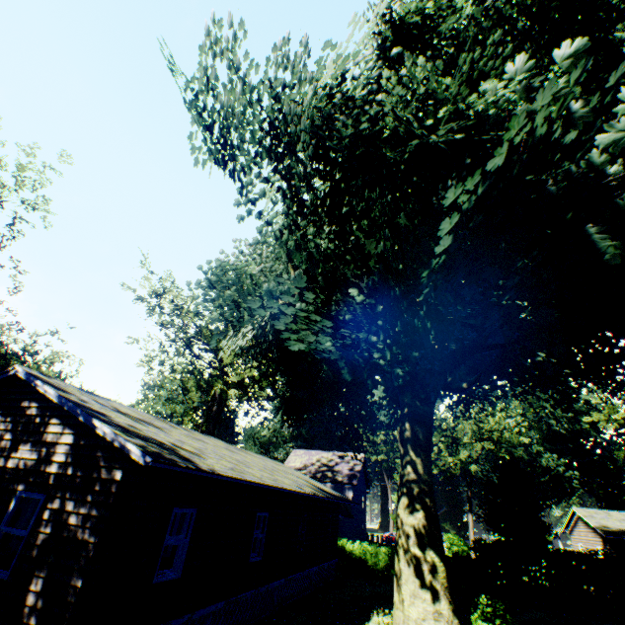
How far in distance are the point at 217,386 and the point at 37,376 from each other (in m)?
20.7

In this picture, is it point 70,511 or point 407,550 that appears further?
point 407,550

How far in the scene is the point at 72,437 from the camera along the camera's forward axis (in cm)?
825

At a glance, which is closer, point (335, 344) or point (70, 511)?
point (70, 511)

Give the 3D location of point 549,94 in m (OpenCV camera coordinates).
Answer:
(4.13, -3.80, 5.53)

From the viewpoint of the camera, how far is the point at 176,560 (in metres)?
15.6

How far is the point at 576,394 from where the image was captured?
384 inches

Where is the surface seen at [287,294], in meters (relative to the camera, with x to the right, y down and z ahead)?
(-1.07, -0.77, 13.78)

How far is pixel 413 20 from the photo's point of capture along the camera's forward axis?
8.61 m

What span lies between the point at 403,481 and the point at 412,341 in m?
7.60

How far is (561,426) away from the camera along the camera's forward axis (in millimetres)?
63924

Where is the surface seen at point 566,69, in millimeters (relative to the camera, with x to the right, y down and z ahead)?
(4594, -4395, 5746)

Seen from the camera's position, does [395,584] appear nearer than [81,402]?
No

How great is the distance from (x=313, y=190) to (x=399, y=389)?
9963 millimetres

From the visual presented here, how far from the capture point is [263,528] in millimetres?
13016

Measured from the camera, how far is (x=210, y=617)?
954 centimetres

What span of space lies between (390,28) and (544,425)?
262 ft

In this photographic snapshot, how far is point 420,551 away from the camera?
37.9 ft

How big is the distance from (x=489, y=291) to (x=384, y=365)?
11.9ft

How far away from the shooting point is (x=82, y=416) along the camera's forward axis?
25.7 feet

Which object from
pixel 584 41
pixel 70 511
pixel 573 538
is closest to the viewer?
pixel 584 41

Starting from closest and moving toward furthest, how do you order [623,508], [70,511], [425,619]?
[70,511]
[425,619]
[623,508]

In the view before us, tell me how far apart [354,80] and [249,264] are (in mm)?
10597
